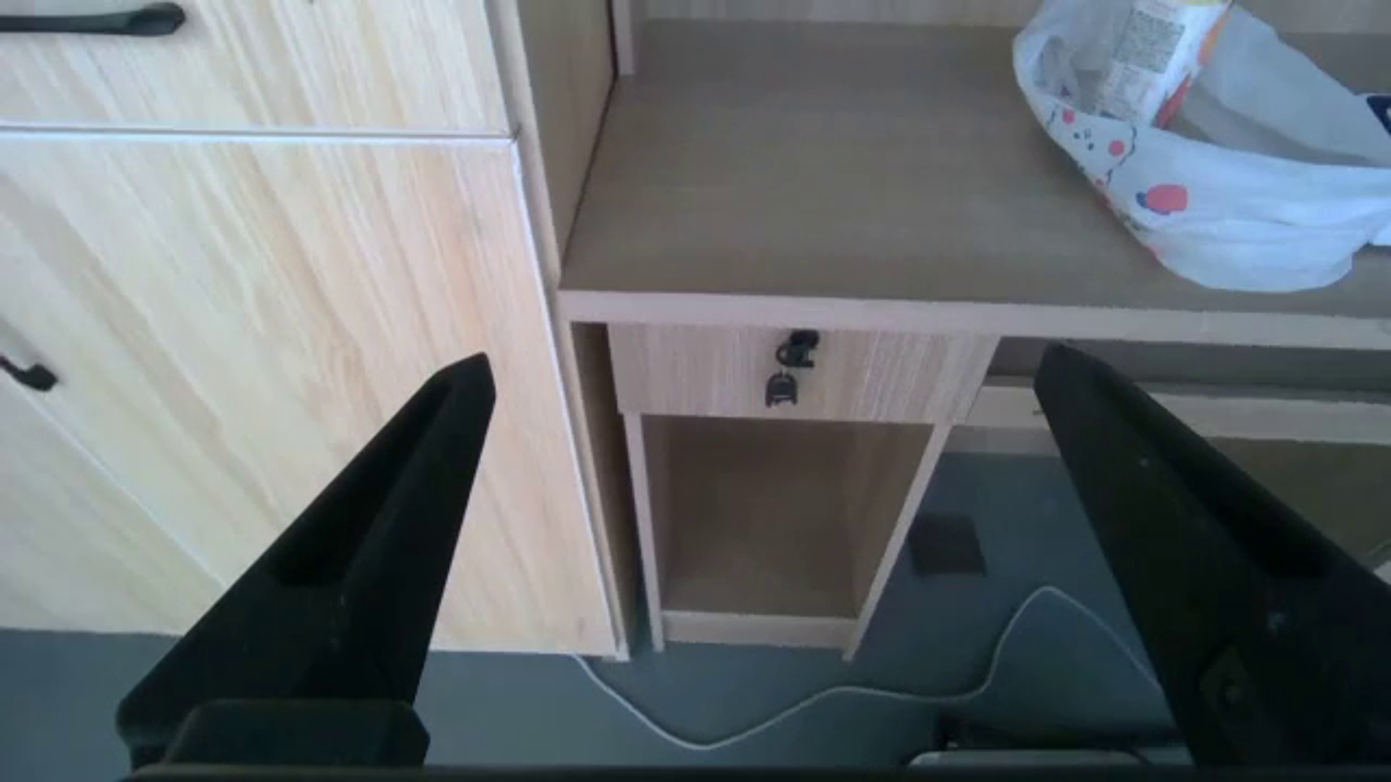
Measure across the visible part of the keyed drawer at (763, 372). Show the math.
True span ≈ 28.8 cm
Opposite edges: (614, 368), (979, 380)
Span in the image = √((979 − 614)² + (380 − 368)²) = 365 px
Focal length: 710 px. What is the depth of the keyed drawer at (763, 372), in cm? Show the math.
Distance from the camera = focal length × true span / span in the image = 710 × 28.8 / 365 = 56.0 cm
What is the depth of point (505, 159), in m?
0.413
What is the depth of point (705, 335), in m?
0.529
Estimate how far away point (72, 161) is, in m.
0.417
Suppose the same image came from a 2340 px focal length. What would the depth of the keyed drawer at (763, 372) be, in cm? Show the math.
Distance from the camera = focal length × true span / span in the image = 2340 × 28.8 / 365 = 184.6 cm
